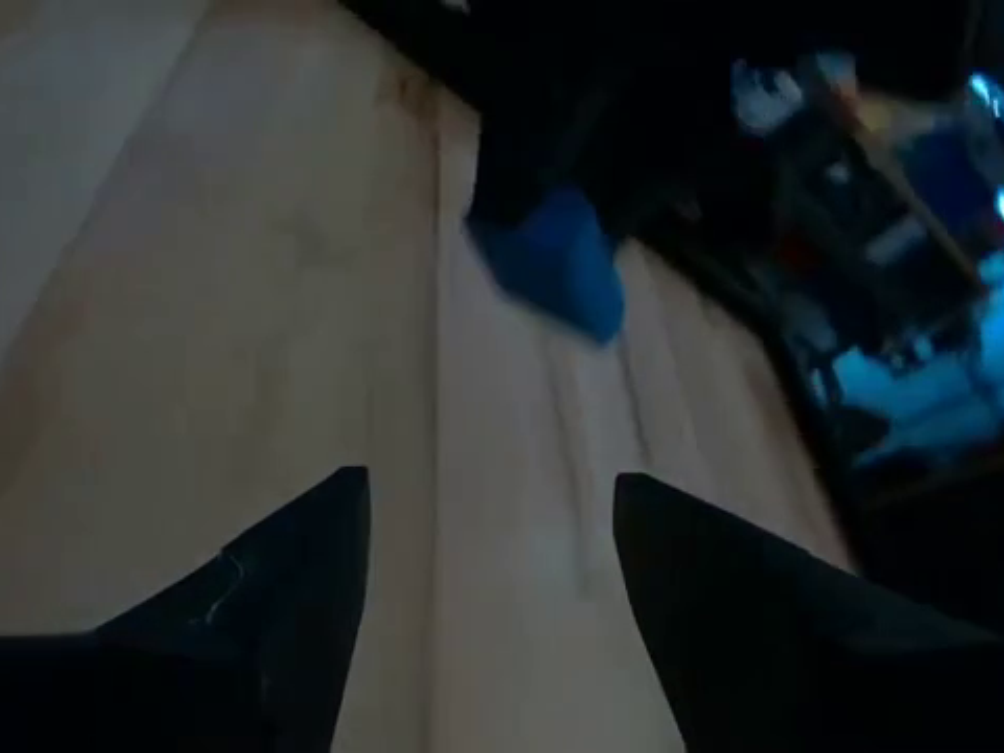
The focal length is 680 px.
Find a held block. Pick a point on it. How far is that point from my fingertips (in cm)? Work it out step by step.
Where the fingertips would meet: at (502, 498), depth ≈ 10.9 cm
Held block: at (555, 258), depth ≈ 16.1 cm
Ahead = object depth − fingertip depth = 16.1 − 10.9 = 5.2 cm
Right of the fingertips ≈ 1.7 cm
Down from the fingertips ≈ -4.8 cm
Total distance = √(ahead² + right² + down²) = √(5.2² + 1.7² + (-4.8)²) = 7.3 cm
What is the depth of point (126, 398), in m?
0.187
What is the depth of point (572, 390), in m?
0.351
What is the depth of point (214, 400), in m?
0.206
